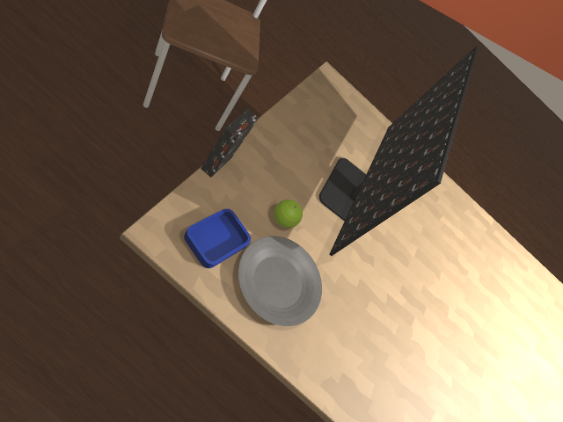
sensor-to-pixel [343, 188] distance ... 51.5 inches.
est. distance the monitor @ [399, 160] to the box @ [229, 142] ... 17.1 inches.
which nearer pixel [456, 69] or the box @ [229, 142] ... The box @ [229, 142].
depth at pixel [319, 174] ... 51.3 inches.
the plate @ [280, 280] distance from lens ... 41.7 inches.
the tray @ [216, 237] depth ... 40.7 inches.
